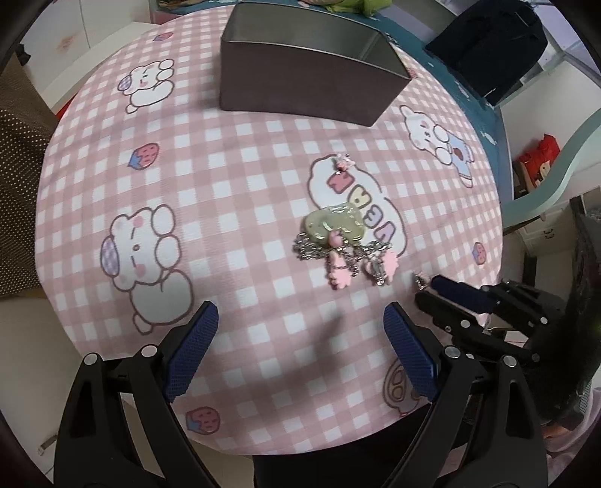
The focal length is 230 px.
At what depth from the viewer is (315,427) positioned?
0.124 metres

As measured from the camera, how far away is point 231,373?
121 mm

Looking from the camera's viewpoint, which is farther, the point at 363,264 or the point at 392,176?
the point at 392,176

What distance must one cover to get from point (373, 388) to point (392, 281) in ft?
0.276

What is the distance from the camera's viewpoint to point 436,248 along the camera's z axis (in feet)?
0.601

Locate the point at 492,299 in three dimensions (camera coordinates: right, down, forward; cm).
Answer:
(14.4, 4.4, 12.5)

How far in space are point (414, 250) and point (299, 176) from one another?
0.110 m

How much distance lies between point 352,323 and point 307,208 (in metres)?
0.085

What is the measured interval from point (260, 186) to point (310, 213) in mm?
38

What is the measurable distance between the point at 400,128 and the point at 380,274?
15.9 centimetres

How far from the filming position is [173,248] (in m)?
0.128

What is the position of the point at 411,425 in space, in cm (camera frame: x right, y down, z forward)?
(9.7, 16.2, 13.7)

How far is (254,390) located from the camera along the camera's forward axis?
0.121m

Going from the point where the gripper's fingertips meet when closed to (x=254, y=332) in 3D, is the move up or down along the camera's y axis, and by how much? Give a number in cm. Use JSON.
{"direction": "down", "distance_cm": 2.1}

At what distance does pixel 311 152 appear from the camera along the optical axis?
0.551ft

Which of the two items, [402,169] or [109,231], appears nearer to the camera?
[109,231]

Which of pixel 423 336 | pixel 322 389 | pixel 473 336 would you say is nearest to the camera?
pixel 423 336

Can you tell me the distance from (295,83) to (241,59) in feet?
0.143

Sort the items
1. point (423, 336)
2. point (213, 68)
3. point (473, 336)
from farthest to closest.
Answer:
1. point (213, 68)
2. point (473, 336)
3. point (423, 336)

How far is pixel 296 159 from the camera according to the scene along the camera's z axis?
0.535 feet

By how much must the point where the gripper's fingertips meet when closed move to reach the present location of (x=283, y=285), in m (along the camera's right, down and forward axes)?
(-0.010, -0.007, 0.011)

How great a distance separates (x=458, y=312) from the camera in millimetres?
126

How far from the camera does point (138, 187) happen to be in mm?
128

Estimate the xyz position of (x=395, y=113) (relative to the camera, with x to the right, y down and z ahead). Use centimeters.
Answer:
(10.3, -14.0, 21.0)

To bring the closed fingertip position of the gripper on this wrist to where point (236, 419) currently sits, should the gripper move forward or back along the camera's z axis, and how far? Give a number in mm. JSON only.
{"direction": "back", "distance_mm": 18}

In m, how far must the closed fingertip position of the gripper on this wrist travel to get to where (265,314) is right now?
0.024

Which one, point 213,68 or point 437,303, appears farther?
point 213,68
